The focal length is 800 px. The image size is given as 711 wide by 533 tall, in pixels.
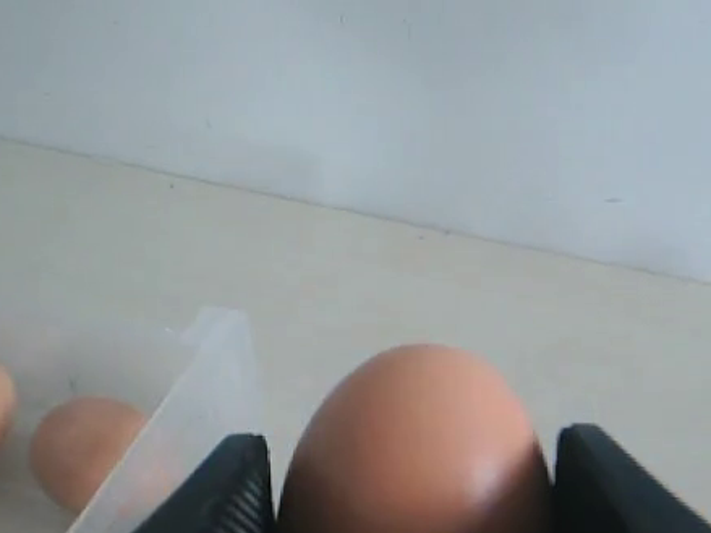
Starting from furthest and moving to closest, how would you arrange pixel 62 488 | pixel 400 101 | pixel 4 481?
pixel 400 101 → pixel 4 481 → pixel 62 488

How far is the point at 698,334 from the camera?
0.397 metres

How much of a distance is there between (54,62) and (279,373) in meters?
0.269

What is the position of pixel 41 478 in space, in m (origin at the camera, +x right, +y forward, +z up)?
(-0.111, 0.292, -0.075)

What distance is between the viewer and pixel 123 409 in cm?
29.6

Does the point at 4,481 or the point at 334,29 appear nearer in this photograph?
the point at 4,481

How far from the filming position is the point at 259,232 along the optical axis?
18.54 inches

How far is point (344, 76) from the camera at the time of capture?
1.439 ft

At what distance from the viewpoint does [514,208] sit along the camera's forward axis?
446mm

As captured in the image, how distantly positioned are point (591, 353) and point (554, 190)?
0.314 feet

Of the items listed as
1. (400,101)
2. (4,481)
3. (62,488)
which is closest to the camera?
(62,488)

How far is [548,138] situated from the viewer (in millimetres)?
413

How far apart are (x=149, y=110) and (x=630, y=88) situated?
0.949 ft

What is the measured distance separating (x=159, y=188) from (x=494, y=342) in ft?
0.783

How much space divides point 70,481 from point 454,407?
0.701 feet

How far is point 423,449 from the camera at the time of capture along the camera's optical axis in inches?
4.06

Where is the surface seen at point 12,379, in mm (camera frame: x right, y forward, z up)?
(-138, 334, -46)

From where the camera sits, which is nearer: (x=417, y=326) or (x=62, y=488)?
(x=62, y=488)

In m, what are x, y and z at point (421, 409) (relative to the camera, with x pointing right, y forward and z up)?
(0.009, 0.107, -0.019)

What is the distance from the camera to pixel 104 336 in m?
0.310

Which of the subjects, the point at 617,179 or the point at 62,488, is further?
the point at 617,179

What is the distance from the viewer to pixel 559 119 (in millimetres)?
405
